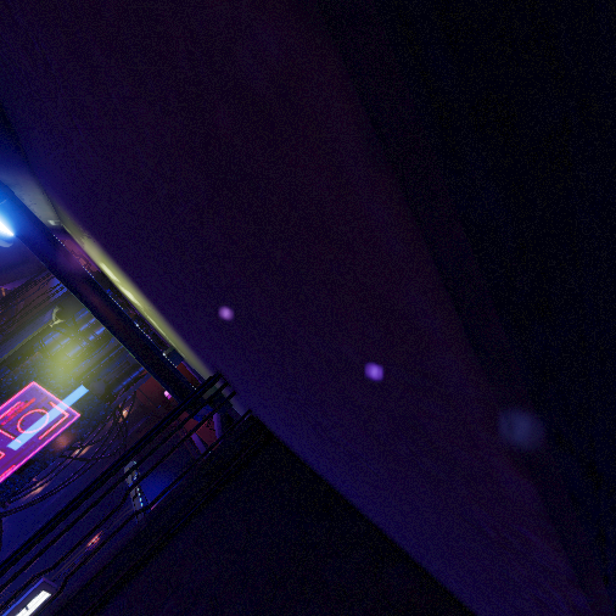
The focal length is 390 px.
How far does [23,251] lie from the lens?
625 inches

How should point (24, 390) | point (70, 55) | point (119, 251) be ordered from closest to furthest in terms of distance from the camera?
point (70, 55)
point (119, 251)
point (24, 390)

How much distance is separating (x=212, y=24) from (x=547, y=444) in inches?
31.9

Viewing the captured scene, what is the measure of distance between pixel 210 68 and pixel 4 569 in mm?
5430

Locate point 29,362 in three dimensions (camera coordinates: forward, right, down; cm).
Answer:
(1429, -1068, 211)

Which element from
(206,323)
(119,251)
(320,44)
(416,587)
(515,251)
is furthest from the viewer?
(119,251)

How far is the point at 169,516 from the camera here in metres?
5.01

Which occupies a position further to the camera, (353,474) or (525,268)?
(353,474)

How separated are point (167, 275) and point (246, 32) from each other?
2.08 metres

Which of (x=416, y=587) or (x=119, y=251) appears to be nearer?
(x=416, y=587)

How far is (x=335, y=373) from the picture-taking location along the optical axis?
1.17 meters

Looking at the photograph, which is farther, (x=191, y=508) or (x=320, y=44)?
(x=191, y=508)

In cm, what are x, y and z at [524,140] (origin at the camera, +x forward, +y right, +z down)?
(53, 27, -21)

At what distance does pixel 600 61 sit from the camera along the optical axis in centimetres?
60

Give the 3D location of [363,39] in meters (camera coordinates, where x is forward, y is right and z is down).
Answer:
(0.41, 0.05, -0.26)

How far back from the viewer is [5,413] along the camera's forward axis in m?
14.3

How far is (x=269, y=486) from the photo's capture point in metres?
4.54

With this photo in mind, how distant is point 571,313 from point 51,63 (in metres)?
1.50

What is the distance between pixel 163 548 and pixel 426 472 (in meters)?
4.79

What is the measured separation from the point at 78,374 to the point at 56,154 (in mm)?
16760

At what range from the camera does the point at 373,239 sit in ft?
1.92

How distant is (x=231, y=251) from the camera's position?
3.67 feet

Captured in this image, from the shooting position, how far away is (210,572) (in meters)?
3.94
